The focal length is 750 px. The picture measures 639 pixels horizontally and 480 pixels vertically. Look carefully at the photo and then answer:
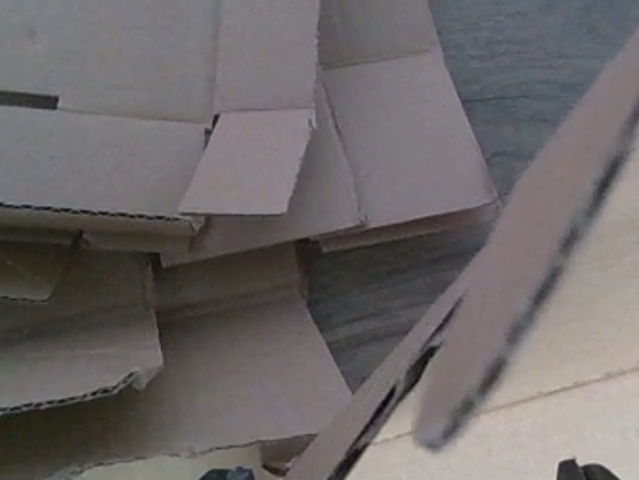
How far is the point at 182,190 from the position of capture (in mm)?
198

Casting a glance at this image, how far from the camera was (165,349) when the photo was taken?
0.194 m

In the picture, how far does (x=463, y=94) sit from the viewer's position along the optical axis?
24.8cm

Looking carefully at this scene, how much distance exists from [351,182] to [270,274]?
3.5cm

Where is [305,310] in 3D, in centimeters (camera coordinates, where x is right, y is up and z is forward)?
(-0.3, -2.0, 21.0)

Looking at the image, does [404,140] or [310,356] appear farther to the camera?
[404,140]

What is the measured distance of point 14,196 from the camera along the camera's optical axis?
0.640 feet

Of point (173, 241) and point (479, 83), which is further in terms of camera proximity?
point (479, 83)

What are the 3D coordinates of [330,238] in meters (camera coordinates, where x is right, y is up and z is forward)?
(0.003, 0.001, 0.209)

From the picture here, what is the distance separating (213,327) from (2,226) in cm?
5.6

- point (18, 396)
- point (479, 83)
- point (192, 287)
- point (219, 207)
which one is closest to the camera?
point (18, 396)

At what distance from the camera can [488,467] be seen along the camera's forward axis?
225 millimetres

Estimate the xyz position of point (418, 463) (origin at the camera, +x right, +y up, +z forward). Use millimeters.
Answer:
(30, -67, 221)

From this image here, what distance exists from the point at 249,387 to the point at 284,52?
0.091 metres

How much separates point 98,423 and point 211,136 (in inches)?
3.10

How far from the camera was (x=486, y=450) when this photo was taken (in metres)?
0.226

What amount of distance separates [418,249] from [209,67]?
8.3cm

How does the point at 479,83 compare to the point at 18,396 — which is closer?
the point at 18,396

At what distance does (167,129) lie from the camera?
207 mm

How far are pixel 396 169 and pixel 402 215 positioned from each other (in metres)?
0.015

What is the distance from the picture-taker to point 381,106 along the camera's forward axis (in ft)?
0.745

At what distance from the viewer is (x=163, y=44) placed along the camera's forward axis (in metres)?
0.213

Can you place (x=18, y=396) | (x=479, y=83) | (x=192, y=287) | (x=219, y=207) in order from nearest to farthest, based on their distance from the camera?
1. (x=18, y=396)
2. (x=219, y=207)
3. (x=192, y=287)
4. (x=479, y=83)
